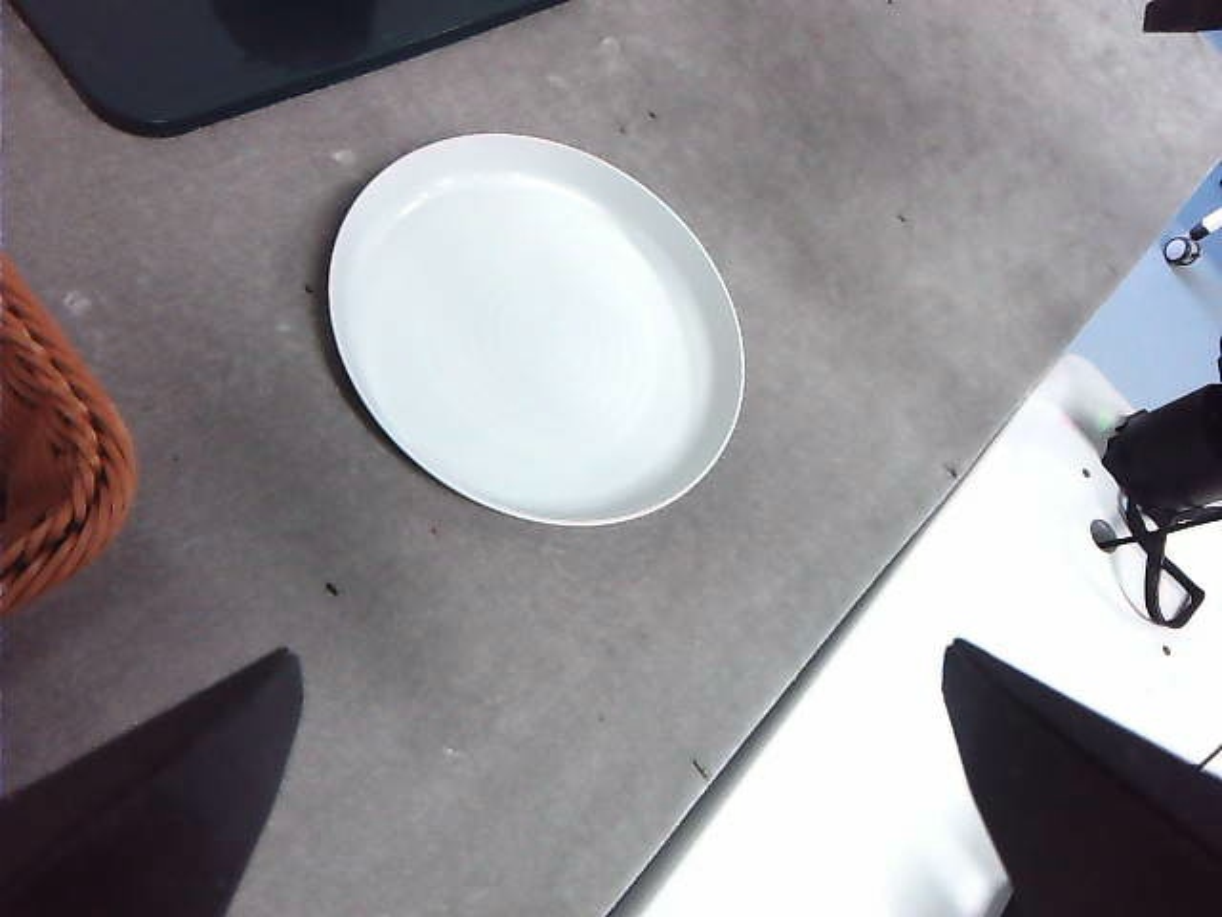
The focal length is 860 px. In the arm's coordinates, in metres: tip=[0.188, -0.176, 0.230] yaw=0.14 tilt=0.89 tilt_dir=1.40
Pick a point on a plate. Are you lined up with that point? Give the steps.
Plate: pixel (537, 323)
Spot straight below the gripper: (410, 810)
Error right in the image ≈ 0.030 m
Error up in the image ≈ 0.201 m
Image right, in the arm's axes = (cos(yaw), sin(yaw)) = (cos(0.14), sin(0.14)) = (0.990, 0.140)
Image up, in the arm's axes = (-sin(yaw), cos(yaw)) = (-0.140, 0.990)
Move = error right × image right + error up × image up = 0.030 × (0.990, 0.140) + 0.201 × (-0.140, 0.990) = (0.002, 0.203) m
New position = tip + move = (0.188, -0.176) + (0.002, 0.203) = (0.190, 0.027) m
Distance to move = √(0.002² + 0.203²) = 0.203 m
Lined up (within 0.02 m)? 0.203 ≥ 0.02, so no
